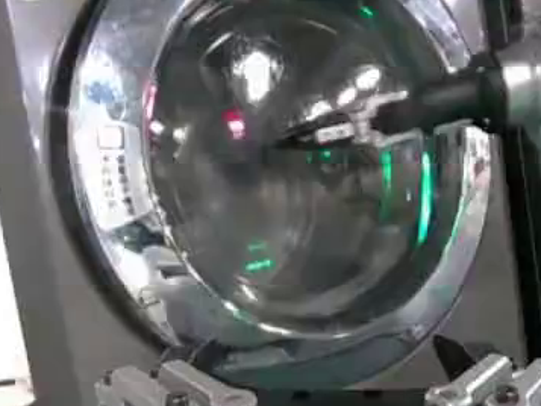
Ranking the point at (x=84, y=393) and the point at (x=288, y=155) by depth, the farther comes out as the point at (x=288, y=155).
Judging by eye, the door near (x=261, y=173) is 23.5 inches from the camera.
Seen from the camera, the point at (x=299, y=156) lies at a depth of 24.2 inches.
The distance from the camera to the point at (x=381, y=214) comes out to 24.9 inches.
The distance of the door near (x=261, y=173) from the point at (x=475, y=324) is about 14.8 inches.
